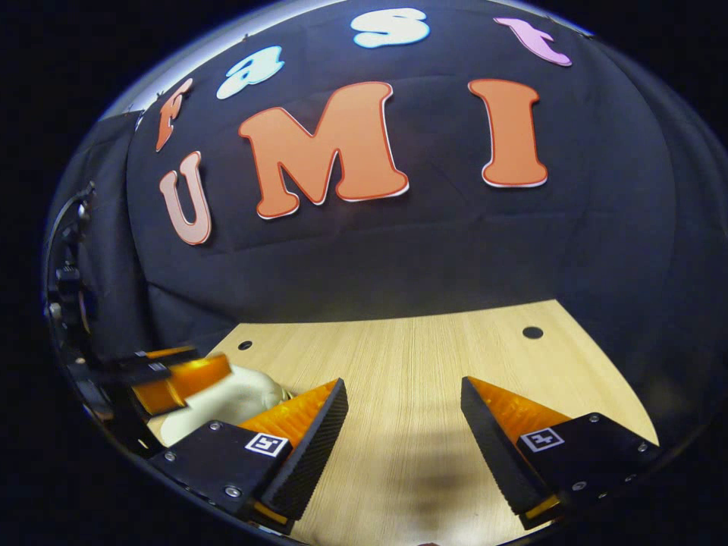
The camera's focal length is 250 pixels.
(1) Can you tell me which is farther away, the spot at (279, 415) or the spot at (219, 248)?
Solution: It's the spot at (219, 248).
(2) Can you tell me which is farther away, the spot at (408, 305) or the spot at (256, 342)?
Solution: It's the spot at (256, 342).
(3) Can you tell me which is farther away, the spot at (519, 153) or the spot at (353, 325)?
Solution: It's the spot at (353, 325).
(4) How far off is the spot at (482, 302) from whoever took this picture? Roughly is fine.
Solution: Close to 546 millimetres.
